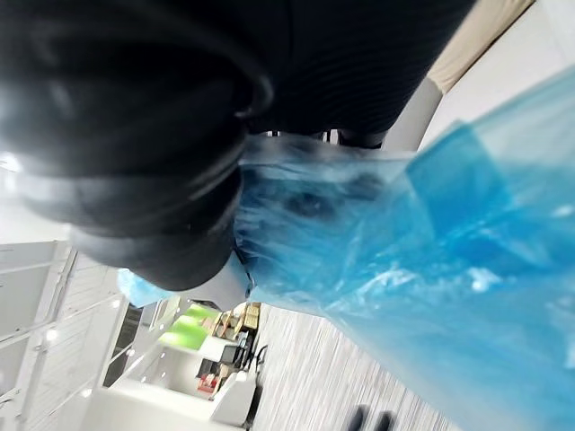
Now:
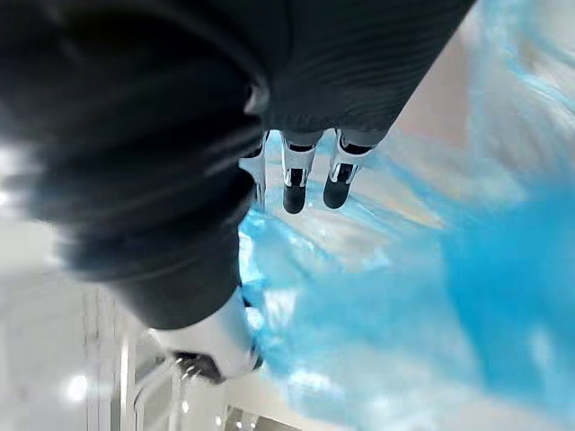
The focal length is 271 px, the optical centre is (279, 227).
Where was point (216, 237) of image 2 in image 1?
on the gripper
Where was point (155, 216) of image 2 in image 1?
on the gripper
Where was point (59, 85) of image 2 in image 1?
on the gripper
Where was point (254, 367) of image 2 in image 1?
moved
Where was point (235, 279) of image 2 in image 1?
on the gripper
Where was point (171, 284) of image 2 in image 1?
on the gripper
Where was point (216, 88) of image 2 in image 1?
on the gripper
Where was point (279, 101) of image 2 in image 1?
on the gripper
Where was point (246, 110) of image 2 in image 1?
on the gripper
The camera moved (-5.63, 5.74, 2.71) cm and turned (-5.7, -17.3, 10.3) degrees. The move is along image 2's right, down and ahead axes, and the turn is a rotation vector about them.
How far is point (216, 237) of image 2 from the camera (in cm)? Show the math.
Same point in image 1: it moves with the camera, so can't triangulate
Depth ≈ 6.7 cm
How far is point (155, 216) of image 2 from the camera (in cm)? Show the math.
Same point in image 1: it moves with the camera, so can't triangulate
Depth ≈ 5.8 cm
